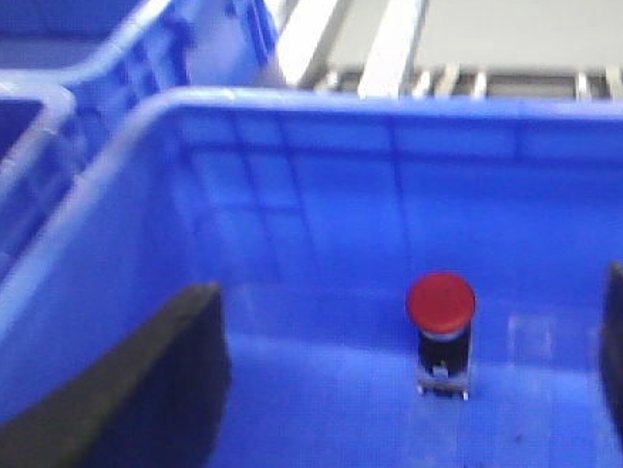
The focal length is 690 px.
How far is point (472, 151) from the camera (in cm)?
37.2
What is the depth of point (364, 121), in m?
0.372
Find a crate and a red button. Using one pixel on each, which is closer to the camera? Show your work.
Crate: at (312, 202), depth ≈ 41.8 cm
Red button: at (441, 298), depth ≈ 37.1 cm
Depths: 37.1 < 41.8
Answer: red button
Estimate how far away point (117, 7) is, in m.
0.728
